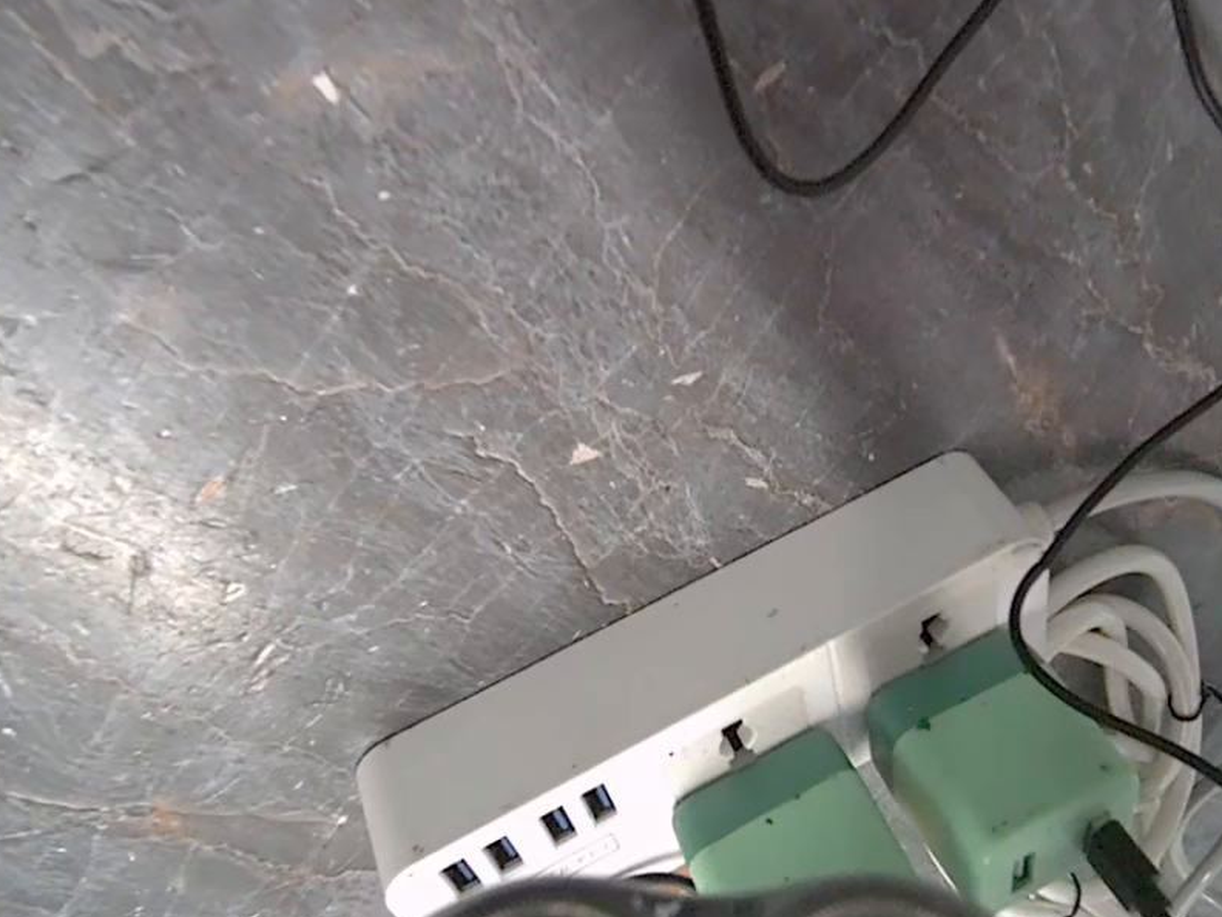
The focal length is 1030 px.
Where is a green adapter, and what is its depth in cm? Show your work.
Pixel: (999, 771)
Edge pixels: (916, 824), (1081, 715)
Size in the image = √((1081 - 916)² + (824 - 715)²) = 198 px
True size ≈ 4.1 cm
Depth = focal length × true size / size in the image = 1030 × 4.1 / 198 = 21.3 cm
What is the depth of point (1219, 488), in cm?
29.5
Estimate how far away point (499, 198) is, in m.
0.164
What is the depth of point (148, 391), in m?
0.159
